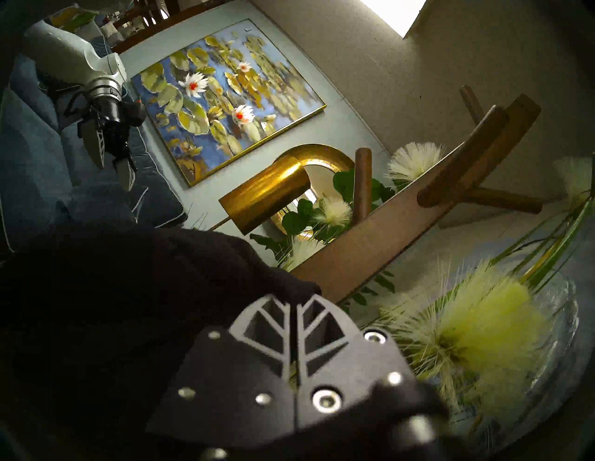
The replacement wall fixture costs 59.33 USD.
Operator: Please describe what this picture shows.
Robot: The picture shows a robotic gripper holding dark fabric near a wooden rack with pegs, with pale fluffy flowers, a painting of water lilies, a blue sofa and another robotic arm also in view.
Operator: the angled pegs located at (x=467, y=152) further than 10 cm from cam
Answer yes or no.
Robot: yes
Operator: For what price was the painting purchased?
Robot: The purchase price of the painting cannot be determined from the photo.
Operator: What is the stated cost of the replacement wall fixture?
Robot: 59.33 USD
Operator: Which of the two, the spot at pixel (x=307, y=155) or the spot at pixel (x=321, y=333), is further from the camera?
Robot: spot at pixel (x=307, y=155)
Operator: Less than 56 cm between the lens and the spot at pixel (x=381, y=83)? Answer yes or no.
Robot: no
